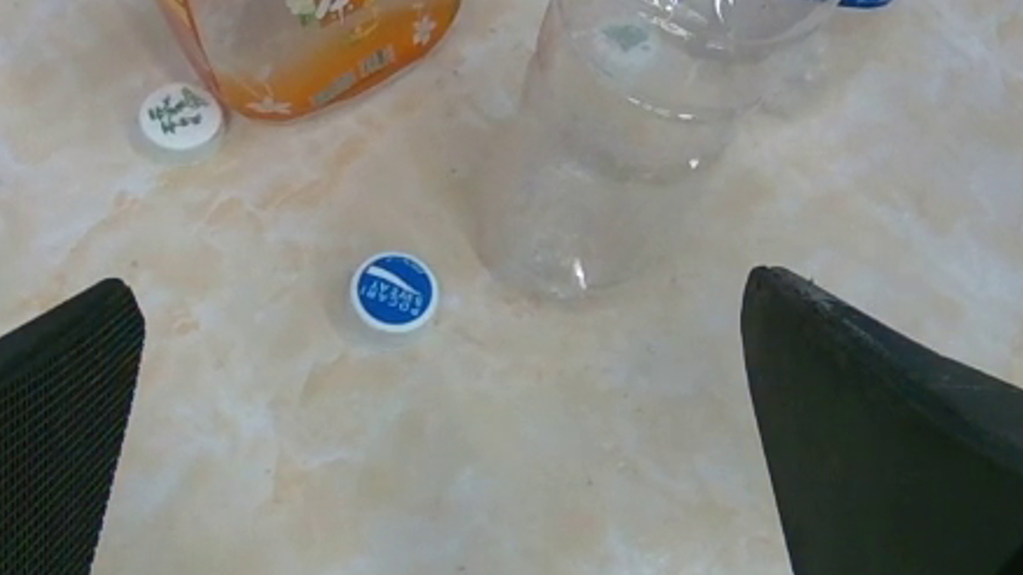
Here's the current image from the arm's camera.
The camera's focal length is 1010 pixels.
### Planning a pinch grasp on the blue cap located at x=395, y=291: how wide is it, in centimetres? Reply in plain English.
For the blue cap located at x=395, y=291, the width is 2.8 centimetres.

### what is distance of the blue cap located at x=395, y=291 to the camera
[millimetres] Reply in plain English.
The distance from the camera to the blue cap located at x=395, y=291 is 330 millimetres.

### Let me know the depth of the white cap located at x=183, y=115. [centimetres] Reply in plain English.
From the viewpoint of this photo, the white cap located at x=183, y=115 is 35.9 centimetres away.

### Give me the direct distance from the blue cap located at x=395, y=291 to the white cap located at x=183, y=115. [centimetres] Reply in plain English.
The blue cap located at x=395, y=291 and the white cap located at x=183, y=115 are 10.1 centimetres apart.

